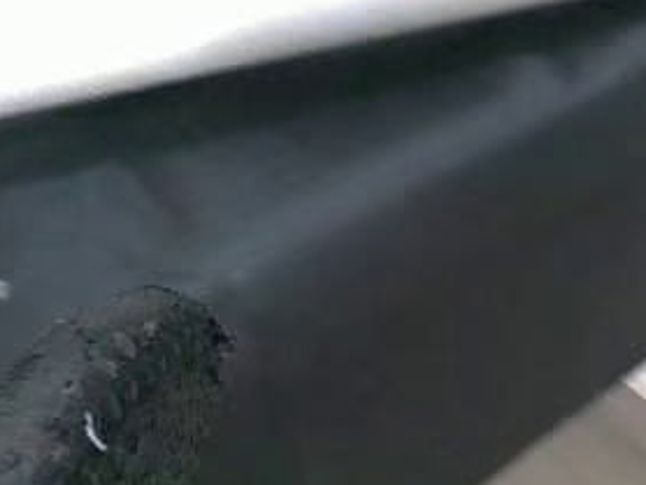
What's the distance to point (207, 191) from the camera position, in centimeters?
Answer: 19.4 centimeters
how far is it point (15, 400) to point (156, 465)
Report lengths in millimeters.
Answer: 16 millimeters
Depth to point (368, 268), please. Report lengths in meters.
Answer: 0.190 meters
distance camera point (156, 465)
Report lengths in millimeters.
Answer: 84 millimeters
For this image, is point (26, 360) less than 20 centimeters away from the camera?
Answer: Yep
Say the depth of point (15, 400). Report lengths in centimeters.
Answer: 7.4 centimeters
